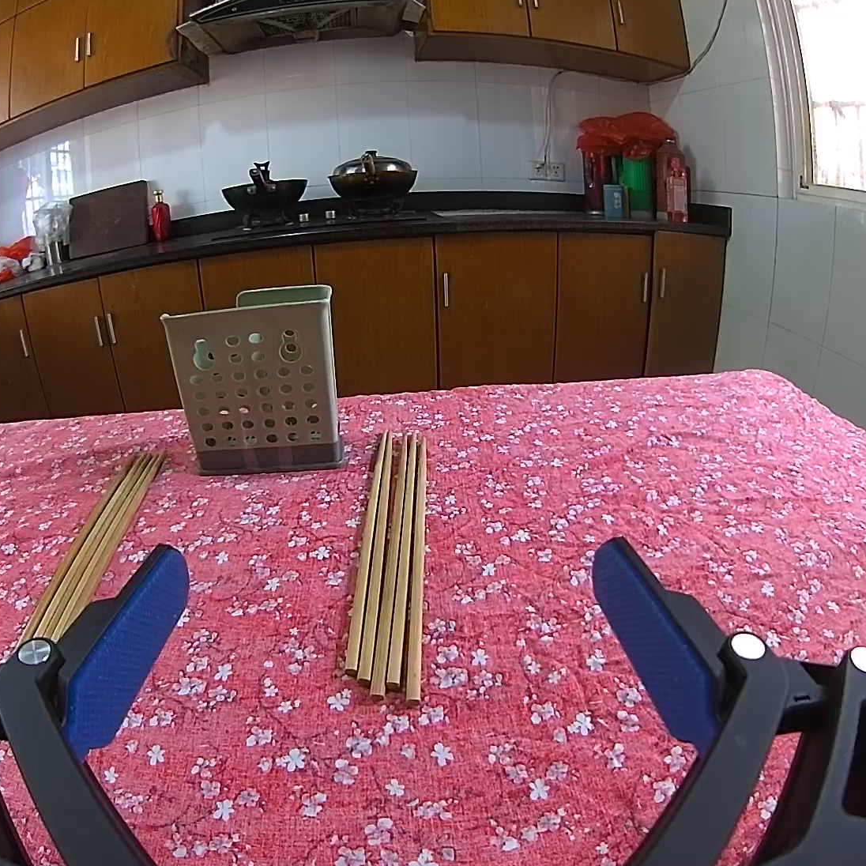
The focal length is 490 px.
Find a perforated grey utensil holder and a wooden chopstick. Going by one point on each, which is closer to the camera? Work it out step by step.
Perforated grey utensil holder: pixel (254, 368), depth ≈ 37.0 cm
Wooden chopstick: pixel (385, 439), depth ≈ 44.5 cm
Compare the depths: 37.0 < 44.5
Closer: perforated grey utensil holder
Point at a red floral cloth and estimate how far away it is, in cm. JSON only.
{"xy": [280, 792], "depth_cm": 15.6}
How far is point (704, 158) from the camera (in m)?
1.526
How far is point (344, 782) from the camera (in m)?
0.163
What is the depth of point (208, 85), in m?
1.683
